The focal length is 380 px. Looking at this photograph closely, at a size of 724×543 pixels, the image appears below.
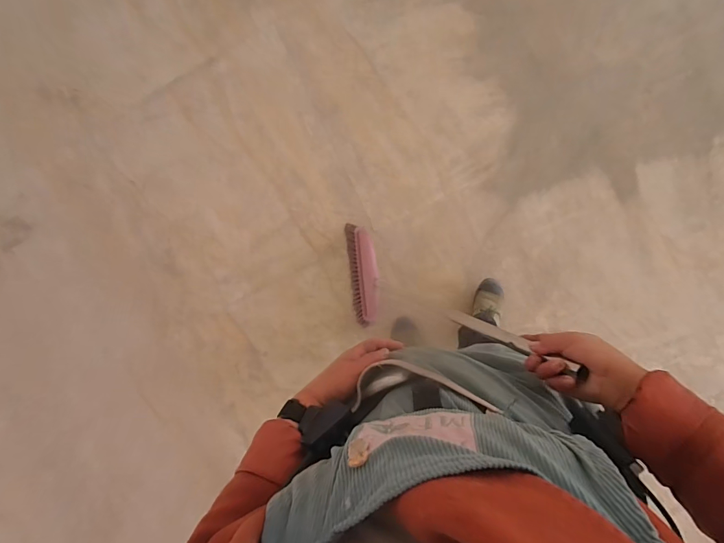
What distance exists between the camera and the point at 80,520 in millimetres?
1408

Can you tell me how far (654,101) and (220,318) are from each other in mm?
1554

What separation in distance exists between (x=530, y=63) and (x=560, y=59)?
0.291 ft

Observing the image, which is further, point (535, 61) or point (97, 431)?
point (97, 431)

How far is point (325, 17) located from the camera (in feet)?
4.118

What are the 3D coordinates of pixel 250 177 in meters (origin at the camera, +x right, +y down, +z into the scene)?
(-0.380, -0.322, 1.301)

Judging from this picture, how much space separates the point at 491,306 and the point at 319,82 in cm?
91.7

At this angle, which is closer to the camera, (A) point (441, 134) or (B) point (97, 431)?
(A) point (441, 134)

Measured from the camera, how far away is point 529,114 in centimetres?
121.0

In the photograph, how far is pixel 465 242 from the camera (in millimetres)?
1240

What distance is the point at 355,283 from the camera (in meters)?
1.235

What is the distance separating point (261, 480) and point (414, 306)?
0.882 metres

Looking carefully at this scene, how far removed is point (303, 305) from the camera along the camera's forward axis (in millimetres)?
1317

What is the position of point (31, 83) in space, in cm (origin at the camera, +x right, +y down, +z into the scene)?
(-120.0, -68.1, 138.4)

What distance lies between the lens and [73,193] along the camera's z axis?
1.359m

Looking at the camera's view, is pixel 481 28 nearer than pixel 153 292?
Yes

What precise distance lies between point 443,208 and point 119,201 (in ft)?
3.710

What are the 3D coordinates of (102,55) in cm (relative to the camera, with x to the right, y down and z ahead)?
(-92.1, -76.6, 135.1)

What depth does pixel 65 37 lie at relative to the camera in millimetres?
1364

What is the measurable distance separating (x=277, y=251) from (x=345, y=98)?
0.557 m

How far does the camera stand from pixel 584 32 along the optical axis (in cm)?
117.1
